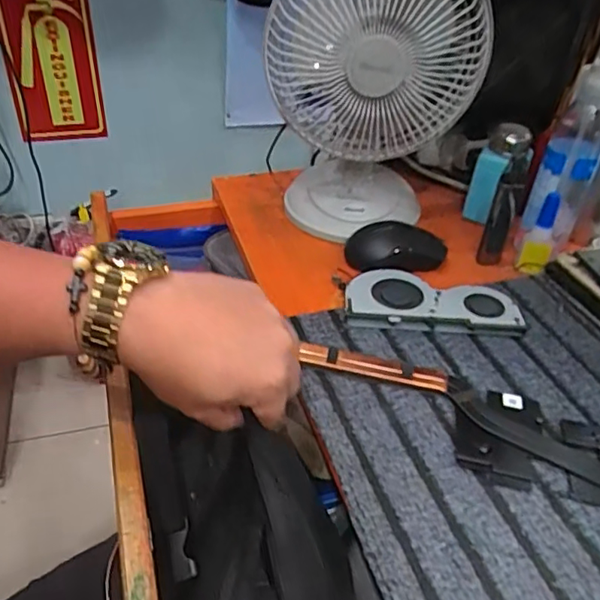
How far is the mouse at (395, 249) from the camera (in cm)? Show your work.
Opposite edges: (344, 245), (446, 247)
True size ≈ 10.3 cm
Size in the image = √((446 - 344)² + (247 - 245)²) = 102 px
Focal length ≈ 570 px
Distance = focal length · true size / size in the image = 570 · 10.3 / 102 = 57.6 cm
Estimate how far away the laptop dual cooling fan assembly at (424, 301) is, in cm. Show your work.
Opposite edges: (344, 298), (520, 308)
True size ≈ 16.0 cm
Size in the image = √((520 - 344)² + (308 - 298)²) = 176 px
Distance = focal length · true size / size in the image = 570 · 16.0 / 176 = 51.8 cm
